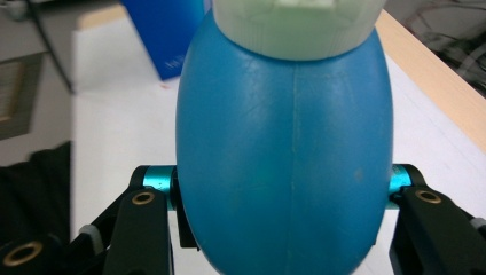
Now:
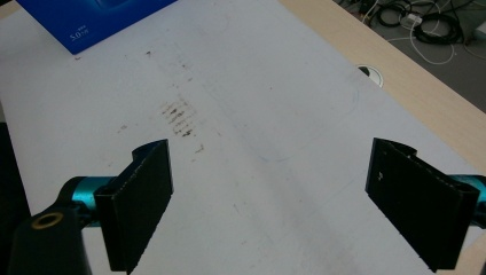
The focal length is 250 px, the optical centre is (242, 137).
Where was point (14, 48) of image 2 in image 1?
[101, 59]
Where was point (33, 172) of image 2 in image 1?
[87, 215]
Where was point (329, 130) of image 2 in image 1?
out of view
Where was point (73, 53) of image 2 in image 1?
[163, 78]
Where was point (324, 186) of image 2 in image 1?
out of view
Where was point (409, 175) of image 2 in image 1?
on the gripper
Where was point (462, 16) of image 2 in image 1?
out of view
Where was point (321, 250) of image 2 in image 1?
out of view
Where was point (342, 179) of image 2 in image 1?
out of view
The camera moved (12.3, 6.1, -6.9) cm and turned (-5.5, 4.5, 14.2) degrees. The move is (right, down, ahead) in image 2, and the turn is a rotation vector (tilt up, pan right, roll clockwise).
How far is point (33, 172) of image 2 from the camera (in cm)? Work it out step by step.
Match in image 1: (87, 215)
Lens distortion: small
With the camera's turn undone = (87, 215) rotated by (5.5, -4.5, -14.2) degrees = (86, 231)
Shift in y = 231 - 172 = 59 px
Pixels from centre = 231 - 137 = 94 px
Depth = (focal length · move down - pixels from centre · move ahead) / shift = (250 · 6.1 - 94 · (-6.9)) / 59 = (1525 - (-648.6)) / 59 = 2173.6 / 59 = 36.8 cm
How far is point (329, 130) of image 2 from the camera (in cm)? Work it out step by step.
Match in image 1: out of view, so can't triangulate
Estimated depth ≈ 34.1 cm
